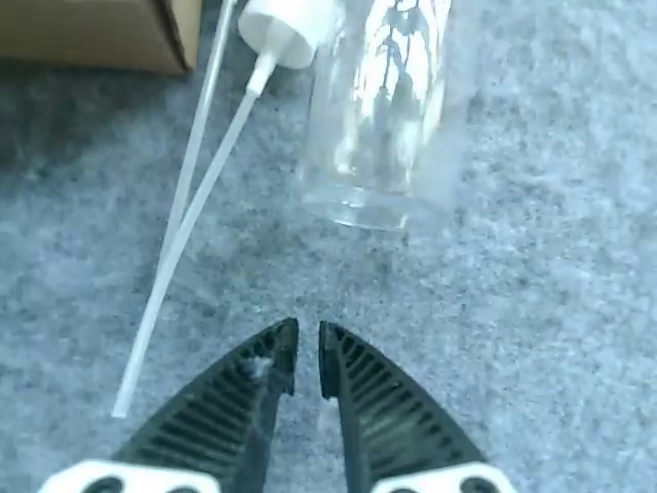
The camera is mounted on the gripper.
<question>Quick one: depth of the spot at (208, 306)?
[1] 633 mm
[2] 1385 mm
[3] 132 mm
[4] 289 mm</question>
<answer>3</answer>
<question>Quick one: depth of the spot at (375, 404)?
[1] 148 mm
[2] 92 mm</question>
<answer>2</answer>
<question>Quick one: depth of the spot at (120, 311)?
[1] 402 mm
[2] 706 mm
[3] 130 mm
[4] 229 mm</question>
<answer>3</answer>
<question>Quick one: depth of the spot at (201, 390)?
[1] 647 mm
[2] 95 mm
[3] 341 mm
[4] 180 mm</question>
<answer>2</answer>
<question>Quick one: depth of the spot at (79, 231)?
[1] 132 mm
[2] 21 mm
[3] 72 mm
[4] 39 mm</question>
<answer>1</answer>
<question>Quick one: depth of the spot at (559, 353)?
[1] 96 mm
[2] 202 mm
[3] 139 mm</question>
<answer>3</answer>
